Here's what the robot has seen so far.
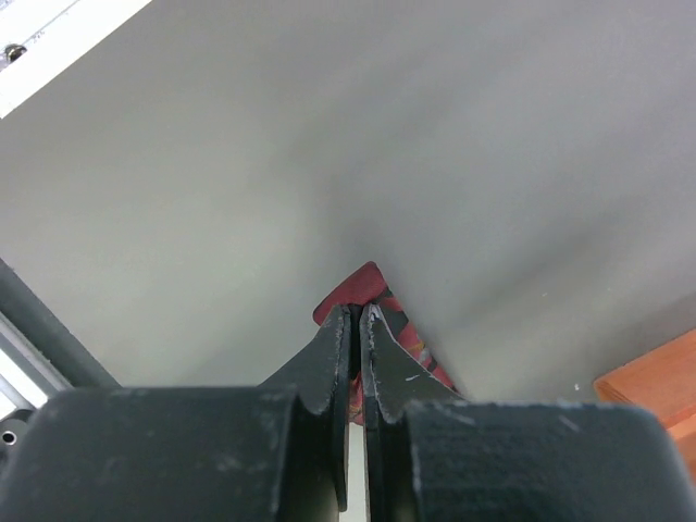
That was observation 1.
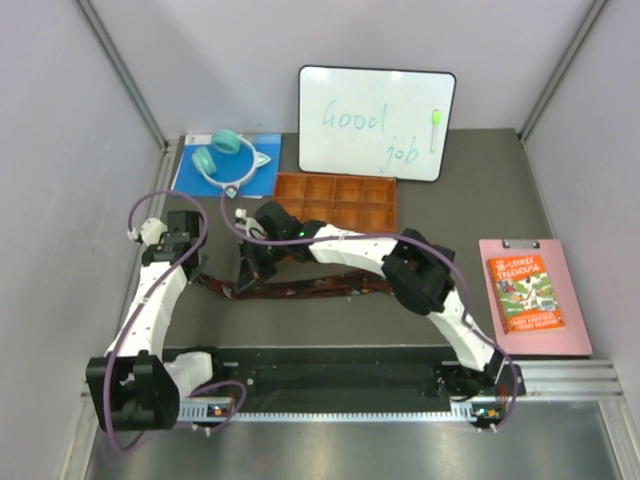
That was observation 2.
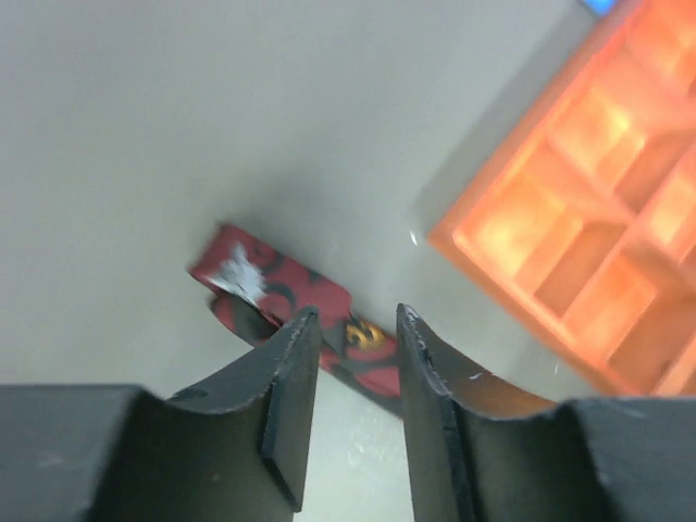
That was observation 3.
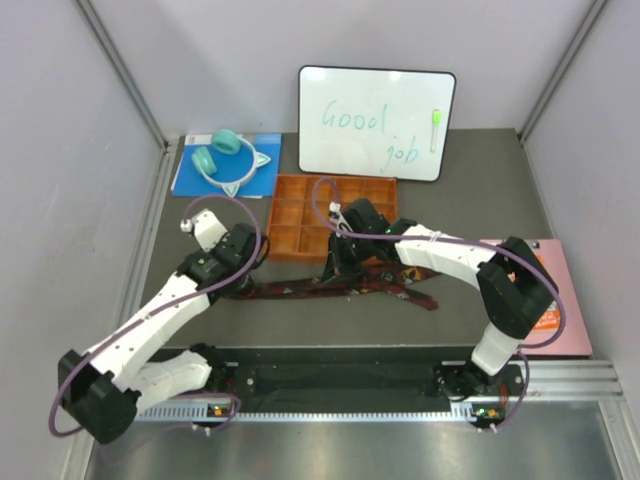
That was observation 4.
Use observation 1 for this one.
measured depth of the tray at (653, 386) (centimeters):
24
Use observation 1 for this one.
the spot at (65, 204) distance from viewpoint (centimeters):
23
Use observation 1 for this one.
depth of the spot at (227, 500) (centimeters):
3
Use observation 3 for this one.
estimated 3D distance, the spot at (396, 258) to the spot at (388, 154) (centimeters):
7
